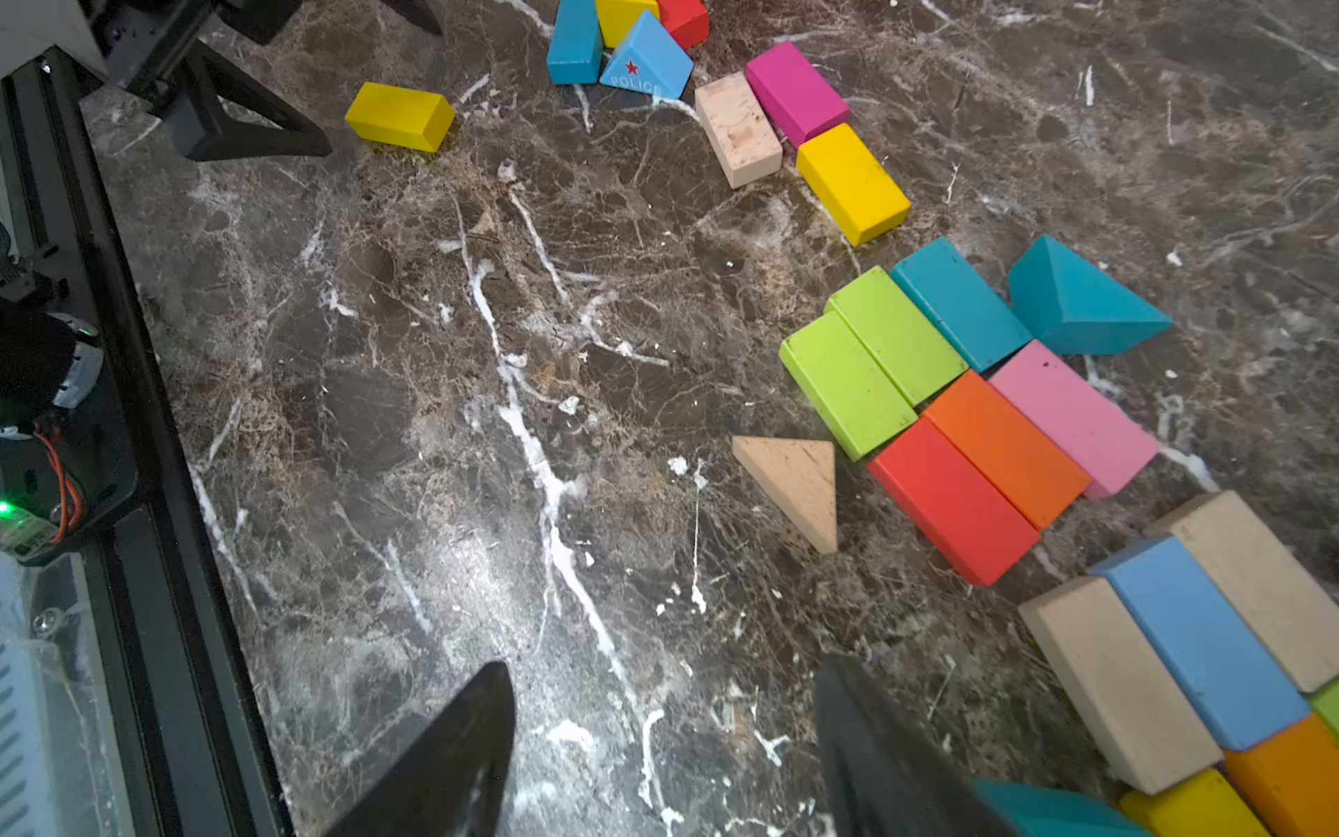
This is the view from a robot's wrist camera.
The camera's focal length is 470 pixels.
### Quick one: is the orange brick @ (1001, 443) under 7 centimeters wide?
Yes

### Looking at this photo, what's the depth of the pink brick @ (1053, 396)? Reply in plain English.
I'd say 19.7 centimeters.

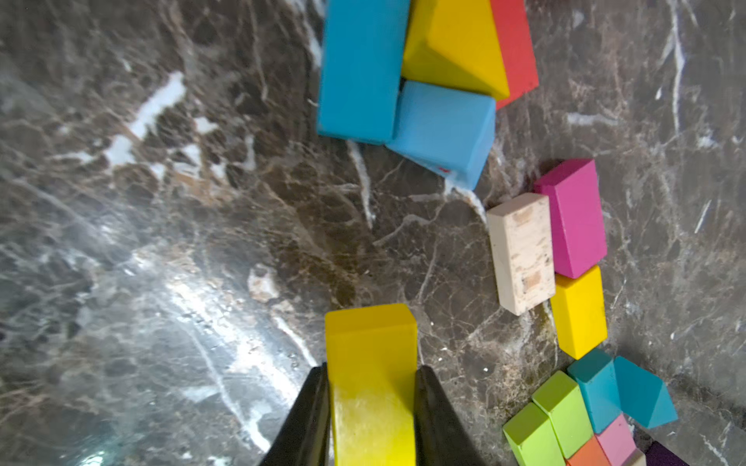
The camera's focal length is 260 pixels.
### Quick one: is the small yellow block @ (579, 313) under 2 centimeters wide?
No

### Looking at this photo, what's the depth of the blue brick @ (366, 26)? Reply in plain English.
I'd say 9.3 centimeters.

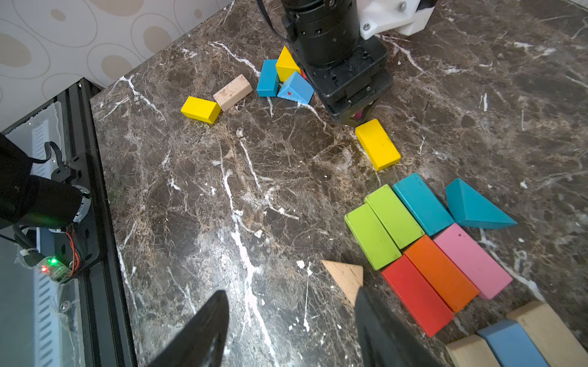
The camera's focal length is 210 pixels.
### Quick one: is the yellow brick @ (376, 143) under 2 centimeters wide?
No

### Looking at this photo, what's the depth of the yellow brick @ (376, 143)? Reply in plain English.
I'd say 25.3 centimeters.

